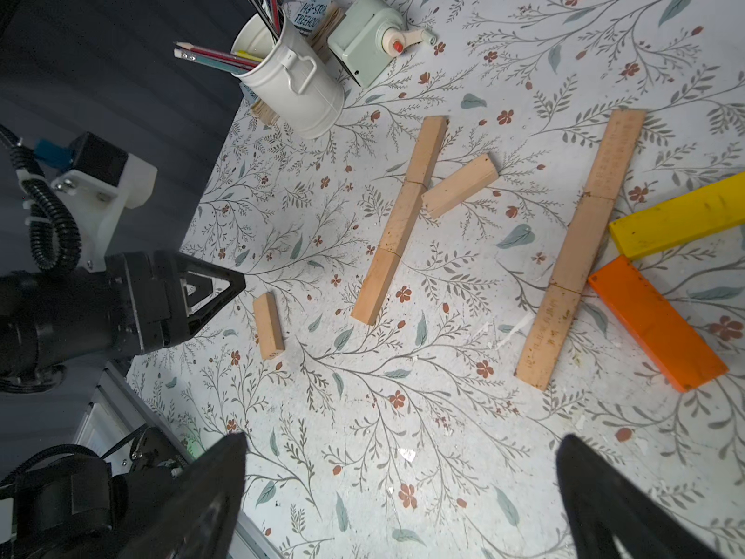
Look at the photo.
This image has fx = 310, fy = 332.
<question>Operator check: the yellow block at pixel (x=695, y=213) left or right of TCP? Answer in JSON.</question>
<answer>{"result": "right"}</answer>
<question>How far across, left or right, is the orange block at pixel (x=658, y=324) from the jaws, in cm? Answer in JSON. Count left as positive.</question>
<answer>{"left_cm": -17.4}</answer>
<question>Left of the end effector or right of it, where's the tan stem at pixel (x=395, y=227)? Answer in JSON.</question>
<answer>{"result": "left"}</answer>
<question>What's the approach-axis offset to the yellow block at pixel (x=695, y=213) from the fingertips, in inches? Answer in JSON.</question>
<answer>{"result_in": 6.1}</answer>
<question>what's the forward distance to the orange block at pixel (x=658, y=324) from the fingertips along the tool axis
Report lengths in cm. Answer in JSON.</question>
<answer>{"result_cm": 11.7}</answer>
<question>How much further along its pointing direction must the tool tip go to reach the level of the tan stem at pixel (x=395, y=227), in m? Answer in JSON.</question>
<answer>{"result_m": 0.261}</answer>
